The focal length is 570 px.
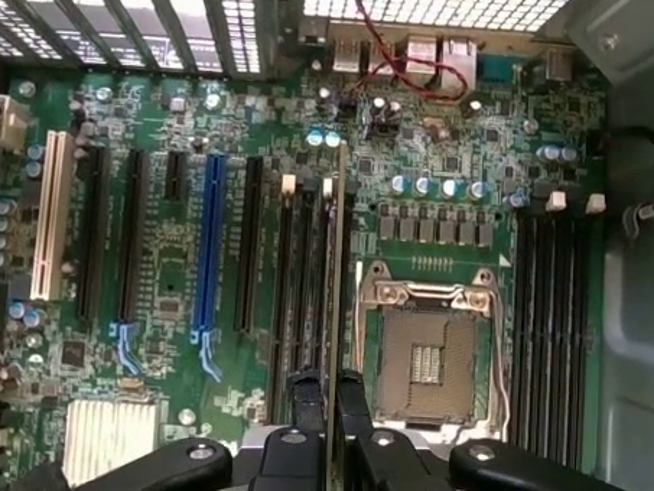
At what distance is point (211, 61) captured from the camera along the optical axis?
0.908ft

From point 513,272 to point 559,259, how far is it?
24 mm

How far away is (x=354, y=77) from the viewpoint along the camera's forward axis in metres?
0.297

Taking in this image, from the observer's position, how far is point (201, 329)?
0.280m

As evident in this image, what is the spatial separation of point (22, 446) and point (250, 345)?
0.128 meters

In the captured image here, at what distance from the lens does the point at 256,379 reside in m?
0.291

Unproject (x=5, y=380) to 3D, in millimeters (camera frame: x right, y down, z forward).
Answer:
(-162, 68, 273)

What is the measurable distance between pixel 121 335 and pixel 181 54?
14.0 centimetres

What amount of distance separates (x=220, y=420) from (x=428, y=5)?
223mm

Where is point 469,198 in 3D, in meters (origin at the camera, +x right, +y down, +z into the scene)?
(0.075, -0.025, 0.306)

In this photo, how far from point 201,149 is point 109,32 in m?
0.074

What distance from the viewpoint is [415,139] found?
0.306 meters

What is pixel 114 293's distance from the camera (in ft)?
0.940

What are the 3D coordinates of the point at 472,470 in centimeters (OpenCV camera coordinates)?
(2.5, 3.9, 10.2)

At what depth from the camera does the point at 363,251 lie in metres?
0.299

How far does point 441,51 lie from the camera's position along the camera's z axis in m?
0.282

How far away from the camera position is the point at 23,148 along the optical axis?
0.938ft

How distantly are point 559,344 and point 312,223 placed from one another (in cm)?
14.0
